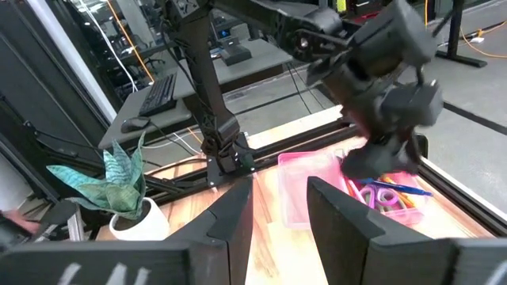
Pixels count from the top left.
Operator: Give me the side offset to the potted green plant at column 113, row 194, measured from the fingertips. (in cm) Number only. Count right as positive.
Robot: -26.5
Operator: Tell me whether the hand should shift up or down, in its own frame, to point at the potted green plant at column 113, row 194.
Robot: down
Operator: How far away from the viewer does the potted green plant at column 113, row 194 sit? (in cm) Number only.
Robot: 44.8
